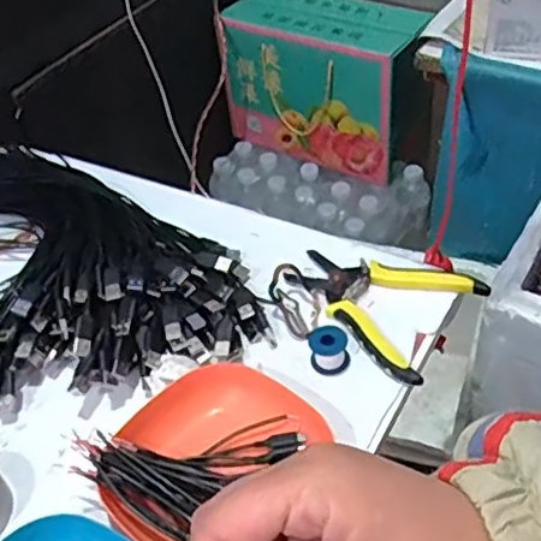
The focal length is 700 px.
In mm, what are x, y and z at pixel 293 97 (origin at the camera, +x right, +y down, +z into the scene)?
(38, -281, 1128)

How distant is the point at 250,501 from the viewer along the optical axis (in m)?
0.25

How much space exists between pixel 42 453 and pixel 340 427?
21.8cm

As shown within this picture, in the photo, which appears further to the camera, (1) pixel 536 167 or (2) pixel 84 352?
(1) pixel 536 167

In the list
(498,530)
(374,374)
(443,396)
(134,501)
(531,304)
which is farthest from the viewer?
(443,396)

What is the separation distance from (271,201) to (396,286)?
23.98 inches

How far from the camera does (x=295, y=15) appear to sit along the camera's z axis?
1.09 metres

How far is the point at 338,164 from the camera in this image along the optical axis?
1167mm

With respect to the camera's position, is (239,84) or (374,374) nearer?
(374,374)

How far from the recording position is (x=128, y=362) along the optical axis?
0.54m

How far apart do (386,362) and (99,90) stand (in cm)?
66.2

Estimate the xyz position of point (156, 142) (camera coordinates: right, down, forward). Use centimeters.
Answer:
(-17.4, -19.7, 107.5)

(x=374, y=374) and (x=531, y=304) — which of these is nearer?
(x=374, y=374)

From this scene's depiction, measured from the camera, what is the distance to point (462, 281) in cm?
57.6

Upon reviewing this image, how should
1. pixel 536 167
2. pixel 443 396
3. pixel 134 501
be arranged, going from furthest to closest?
pixel 443 396
pixel 536 167
pixel 134 501

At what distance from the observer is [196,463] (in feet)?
1.59

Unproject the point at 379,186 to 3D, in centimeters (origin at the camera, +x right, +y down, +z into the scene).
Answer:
(18.2, -14.0, 115.7)

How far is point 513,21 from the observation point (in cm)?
77.2

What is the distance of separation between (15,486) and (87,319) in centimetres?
12.9

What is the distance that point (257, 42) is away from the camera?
108.9 centimetres

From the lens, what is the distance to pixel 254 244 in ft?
2.14

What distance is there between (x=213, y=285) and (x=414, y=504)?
1.136 feet

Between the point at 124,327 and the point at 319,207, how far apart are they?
0.64 meters
